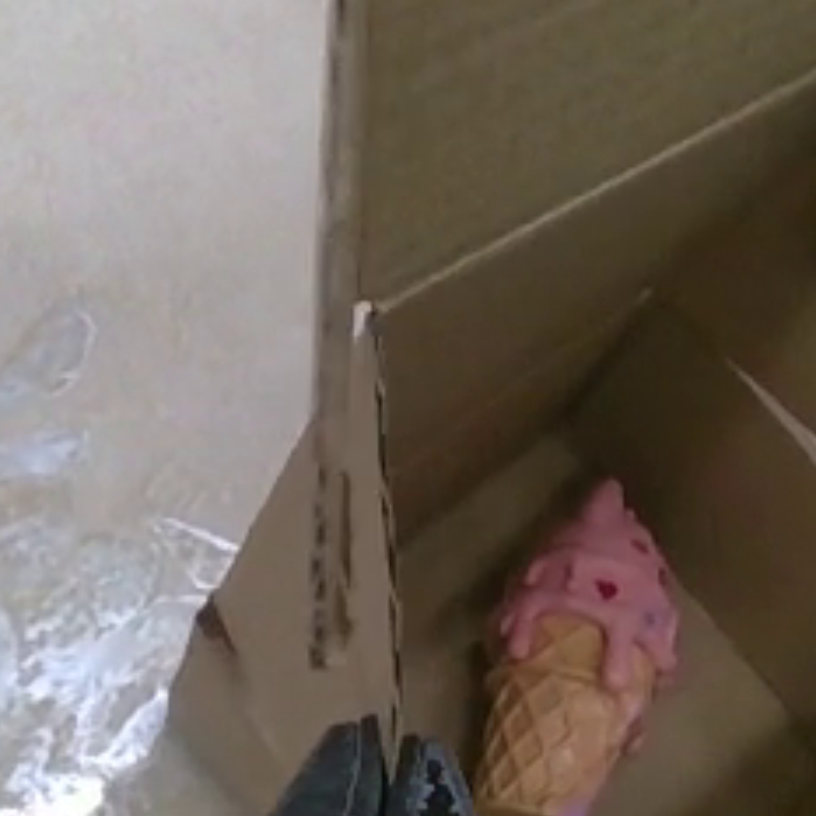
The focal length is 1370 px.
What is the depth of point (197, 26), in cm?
31.5
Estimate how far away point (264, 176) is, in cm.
30.7
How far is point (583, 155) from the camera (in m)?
0.135
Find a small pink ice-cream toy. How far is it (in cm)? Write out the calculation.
Position in the image: (590, 621)
Edge pixels: (494, 628), (644, 703)
Size in the image = sqrt((644 - 494)^2 + (703 - 628)^2) = 168 px
Actual size ≈ 3.1 cm
Depth = focal length * actual size / size in the image = 1370 * 3.1 / 168 = 25.3 cm
